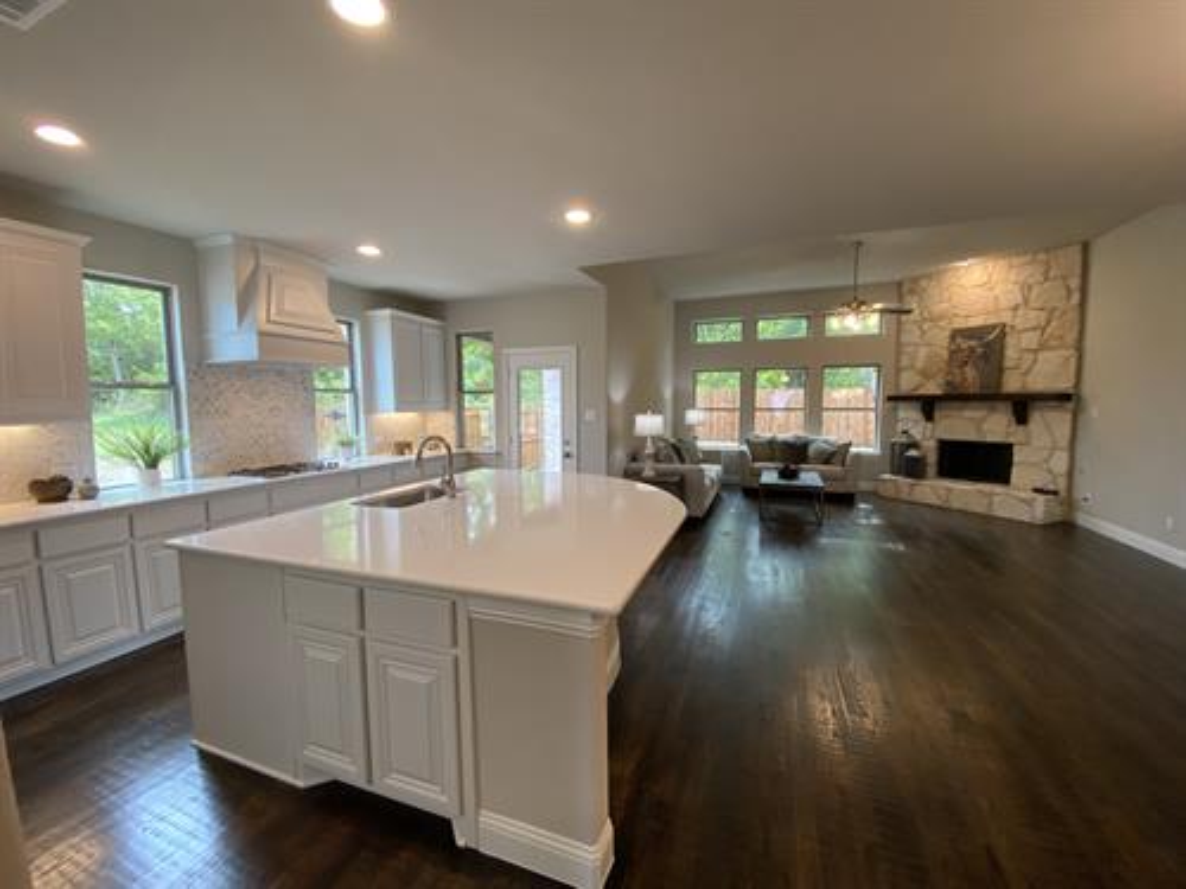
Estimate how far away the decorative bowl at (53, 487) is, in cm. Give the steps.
Edges: (28, 492), (73, 486)
True size: about 25.9 cm
Apparent size = sqrt((73 - 28)^2 + (492 - 486)^2) = 45 px
Focal length: about 500 px
Depth = focal length * true size / apparent size = 500 * 25.9 / 45 = 287.8 cm
